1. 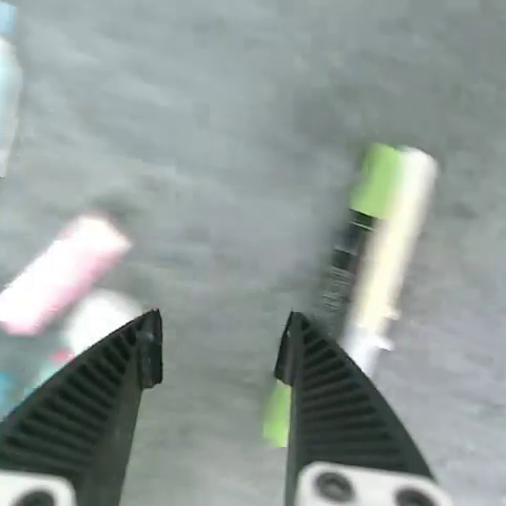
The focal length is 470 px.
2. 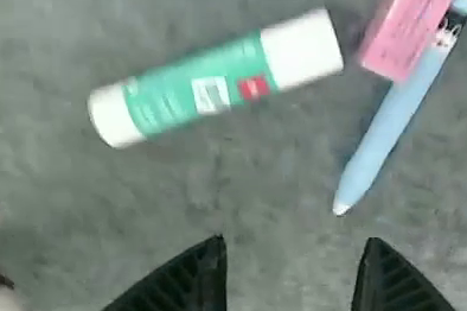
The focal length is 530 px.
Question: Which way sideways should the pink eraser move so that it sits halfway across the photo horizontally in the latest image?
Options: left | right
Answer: left

